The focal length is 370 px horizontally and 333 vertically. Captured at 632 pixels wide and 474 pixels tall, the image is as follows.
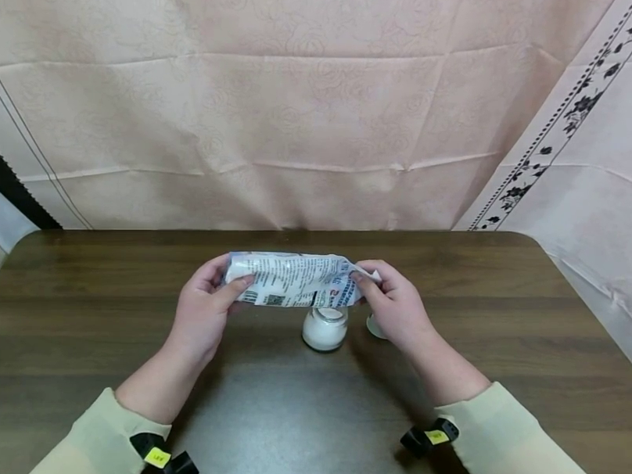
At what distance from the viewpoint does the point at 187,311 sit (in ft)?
1.295

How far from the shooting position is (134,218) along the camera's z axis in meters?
0.659

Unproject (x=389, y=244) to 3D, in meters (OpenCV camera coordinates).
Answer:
(0.138, 0.015, 0.753)

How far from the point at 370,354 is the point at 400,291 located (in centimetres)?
16.0

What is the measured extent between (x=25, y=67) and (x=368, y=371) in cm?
65.1

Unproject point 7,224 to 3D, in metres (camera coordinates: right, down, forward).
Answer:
(-0.553, -0.025, 0.588)

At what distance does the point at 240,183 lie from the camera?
0.629m

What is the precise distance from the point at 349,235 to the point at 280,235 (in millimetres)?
138

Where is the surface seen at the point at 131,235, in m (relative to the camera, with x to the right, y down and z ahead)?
(-0.366, -0.003, 0.693)

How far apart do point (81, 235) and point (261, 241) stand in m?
0.359

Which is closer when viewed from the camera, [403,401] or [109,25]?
[109,25]

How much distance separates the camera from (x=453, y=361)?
434mm

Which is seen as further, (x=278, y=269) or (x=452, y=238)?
(x=452, y=238)

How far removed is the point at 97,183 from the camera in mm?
581

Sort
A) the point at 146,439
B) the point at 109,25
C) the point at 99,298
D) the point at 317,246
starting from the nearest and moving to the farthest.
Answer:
the point at 146,439 < the point at 109,25 < the point at 99,298 < the point at 317,246

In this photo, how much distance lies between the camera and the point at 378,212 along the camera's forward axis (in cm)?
71.8

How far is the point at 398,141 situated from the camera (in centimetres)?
59.8

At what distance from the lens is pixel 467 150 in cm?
67.2

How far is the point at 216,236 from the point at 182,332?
1.197 ft

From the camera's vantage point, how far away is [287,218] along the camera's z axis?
28.74 inches

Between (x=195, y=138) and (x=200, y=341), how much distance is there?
32.8 cm

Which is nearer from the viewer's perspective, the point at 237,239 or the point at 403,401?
the point at 403,401

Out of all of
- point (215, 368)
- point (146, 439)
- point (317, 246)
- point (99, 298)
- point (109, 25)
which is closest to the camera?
point (146, 439)
